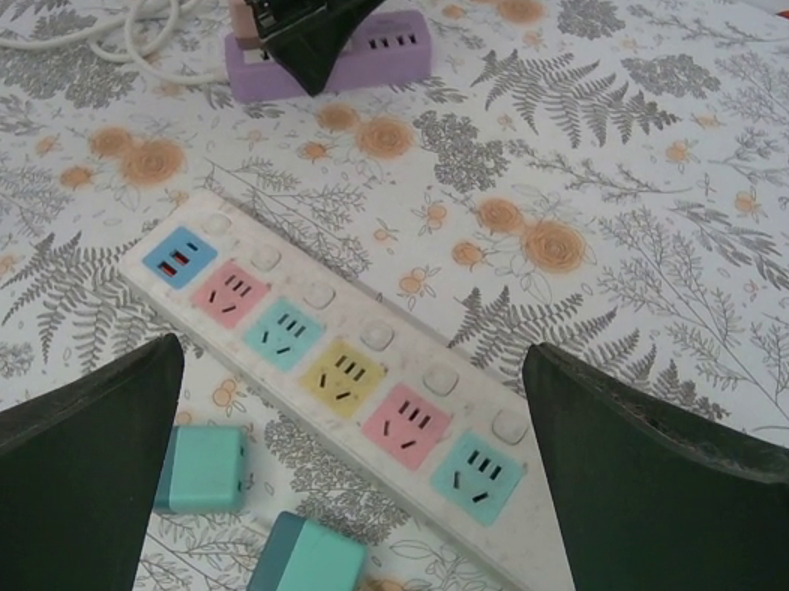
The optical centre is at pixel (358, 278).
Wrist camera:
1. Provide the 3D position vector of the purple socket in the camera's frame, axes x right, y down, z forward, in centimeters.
2.3, -17.7, 45.9
